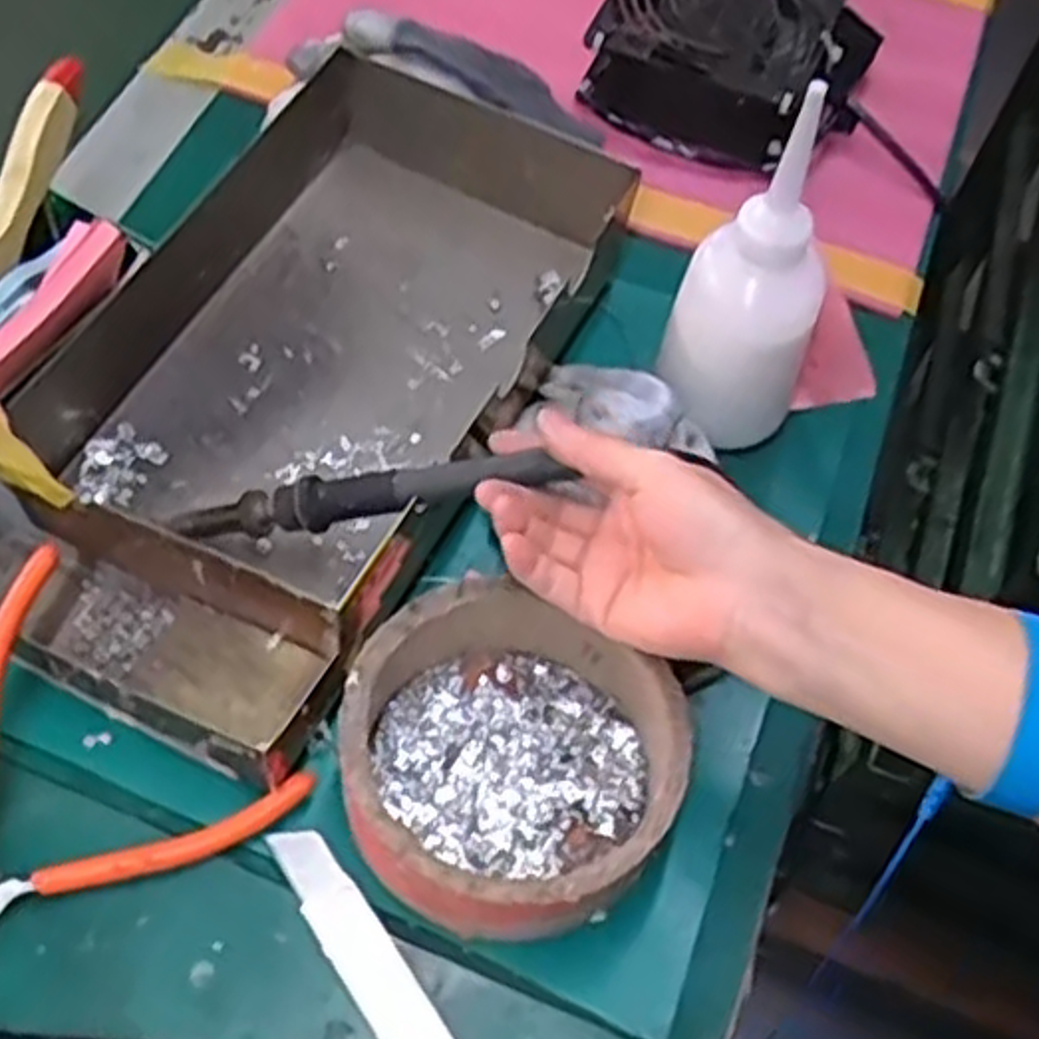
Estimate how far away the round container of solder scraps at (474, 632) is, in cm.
44.9
